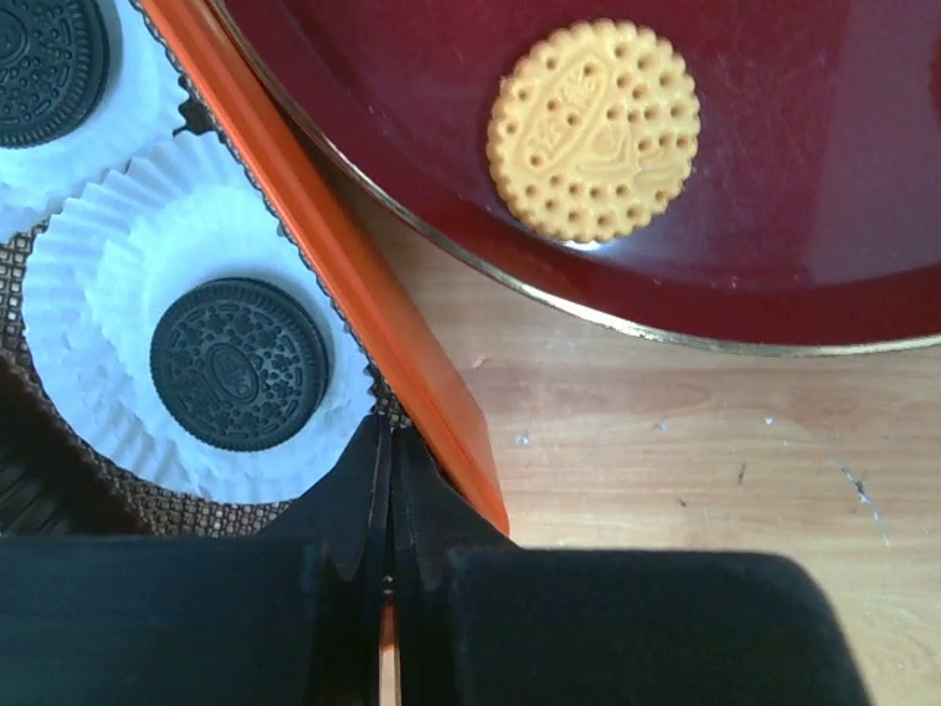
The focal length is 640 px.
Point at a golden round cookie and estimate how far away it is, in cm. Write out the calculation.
Position in the image: (594, 124)
Endpoints: (488, 131), (699, 131)
Size in the image = 699 - 488 = 211 px
Real size: about 4.7 cm
Distance from the camera = focal length * real size / size in the image = 640 * 4.7 / 211 = 14.3 cm
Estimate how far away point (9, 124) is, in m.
0.145
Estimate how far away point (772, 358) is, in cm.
17.1
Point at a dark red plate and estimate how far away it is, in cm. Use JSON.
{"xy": [824, 246], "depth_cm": 15.7}
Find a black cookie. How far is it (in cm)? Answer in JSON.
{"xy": [2, 58], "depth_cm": 14.1}
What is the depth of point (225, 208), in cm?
15.2
